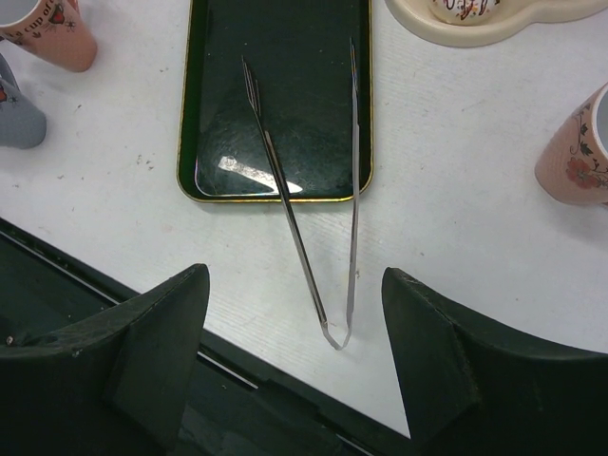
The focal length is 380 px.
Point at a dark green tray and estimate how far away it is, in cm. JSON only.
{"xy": [294, 43], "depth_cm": 37.9}
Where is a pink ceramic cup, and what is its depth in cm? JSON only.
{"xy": [571, 170], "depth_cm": 26.8}
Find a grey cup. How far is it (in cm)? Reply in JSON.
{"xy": [22, 119], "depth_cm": 37.0}
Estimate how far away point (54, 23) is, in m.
0.35
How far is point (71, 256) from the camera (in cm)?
37.6
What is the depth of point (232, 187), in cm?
36.2
